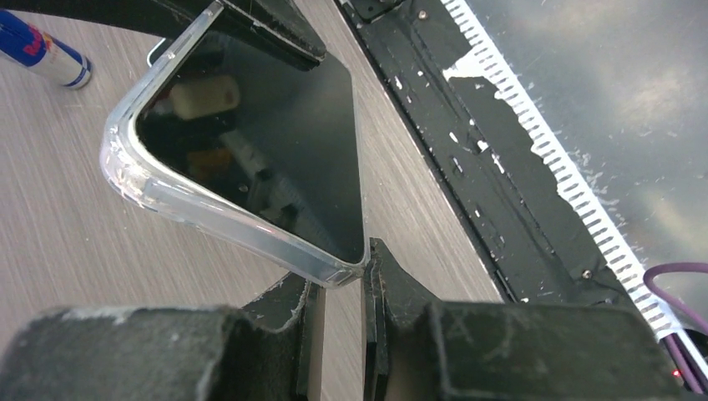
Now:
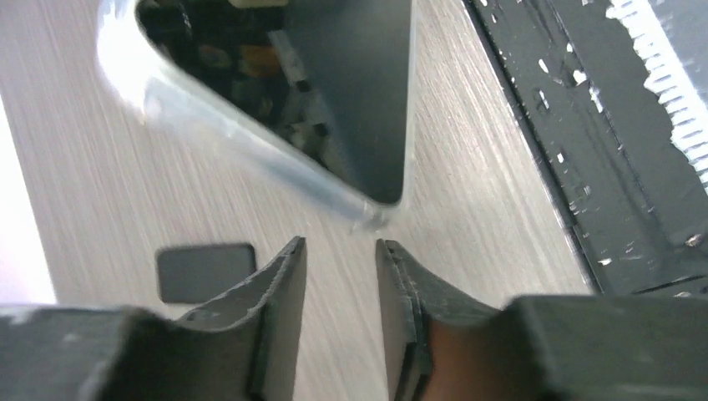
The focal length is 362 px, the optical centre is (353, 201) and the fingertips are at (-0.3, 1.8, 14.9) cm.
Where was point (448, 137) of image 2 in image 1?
[381, 201]
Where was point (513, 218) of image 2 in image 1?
[446, 269]
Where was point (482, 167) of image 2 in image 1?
[413, 226]
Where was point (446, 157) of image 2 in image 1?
[381, 219]
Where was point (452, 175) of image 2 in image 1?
[388, 235]
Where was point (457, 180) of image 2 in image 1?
[393, 240]
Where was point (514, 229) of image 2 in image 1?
[448, 278]
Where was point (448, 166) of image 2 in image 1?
[384, 227]
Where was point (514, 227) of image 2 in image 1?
[448, 277]
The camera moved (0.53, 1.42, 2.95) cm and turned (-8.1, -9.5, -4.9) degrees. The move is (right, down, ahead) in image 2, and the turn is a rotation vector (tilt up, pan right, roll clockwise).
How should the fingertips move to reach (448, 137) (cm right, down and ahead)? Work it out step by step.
Same point in image 1: (381, 201)
Lens distortion: small
Without the rotation = (381, 201) rotated by (8.1, 9.5, 4.9) degrees = (445, 154)
Disparity in y = 154 - 137 = 17 px
Pixels from centre = 154 - 201 = -47 px
Depth = (focal length * move down - pixels from centre * move ahead) / disparity = (362 * 1.42 - (-47) * 2.95) / 17 = (514.04 - (-138.65)) / 17 = 652.69 / 17 = 38.4 cm
Right of the camera = (x - centre x) * depth / focal length = (448 - 353) * 38.4 / 362 = 10.1 cm
Down from the camera = (y - centre y) * depth / focal length = (137 - 201) * 38.4 / 362 = -6.8 cm
From the fingertips = (right, down, depth) - fingertips = (10.1, -6.8, 38.4) - (-0.3, 1.8, 14.9) = (10.4, -8.6, 23.5) cm
Between the fingers? no
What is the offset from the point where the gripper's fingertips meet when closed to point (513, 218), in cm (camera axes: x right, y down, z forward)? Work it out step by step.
Same point in image 1: (446, 269)
Lens distortion: small
Without the rotation = (446, 269) rotated by (8.1, 9.5, 4.9) degrees = (507, 230)
Disparity in y = 230 - 218 = 12 px
Pixels from centre = 230 - 201 = 29 px
Depth = (focal length * move down - pixels from centre * move ahead) / disparity = (362 * 1.42 - 29 * 2.95) / 12 = (514.04 - 85.55) / 12 = 428.49 / 12 = 35.7 cm
Right of the camera = (x - centre x) * depth / focal length = (513 - 353) * 35.7 / 362 = 15.8 cm
Down from the camera = (y - centre y) * depth / focal length = (218 - 201) * 35.7 / 362 = 1.7 cm
From the fingertips = (right, down, depth) - fingertips = (15.8, 1.7, 35.7) - (-0.3, 1.8, 14.9) = (16.1, -0.1, 20.8) cm
Between the fingers? no
